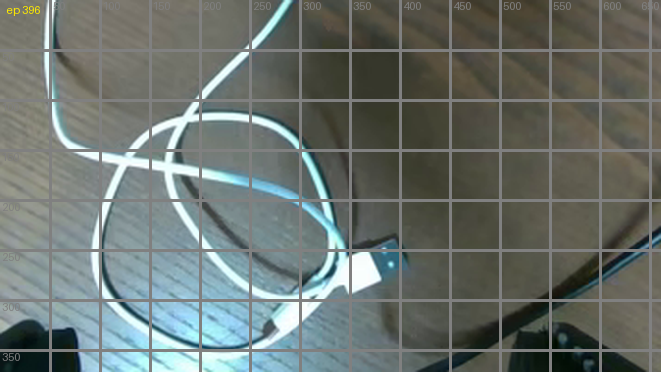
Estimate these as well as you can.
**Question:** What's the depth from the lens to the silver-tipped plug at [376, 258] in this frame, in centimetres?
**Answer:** 24.5 cm

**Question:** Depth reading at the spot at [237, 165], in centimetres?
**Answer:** 24.5 cm

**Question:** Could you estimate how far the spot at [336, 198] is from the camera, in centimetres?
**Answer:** 24.6 cm

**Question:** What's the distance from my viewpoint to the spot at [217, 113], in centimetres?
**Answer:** 24.4 cm

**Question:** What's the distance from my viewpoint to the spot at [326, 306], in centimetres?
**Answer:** 24.6 cm

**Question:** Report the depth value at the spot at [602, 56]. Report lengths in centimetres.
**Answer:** 25.1 cm

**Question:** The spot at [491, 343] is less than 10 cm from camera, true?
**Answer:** no

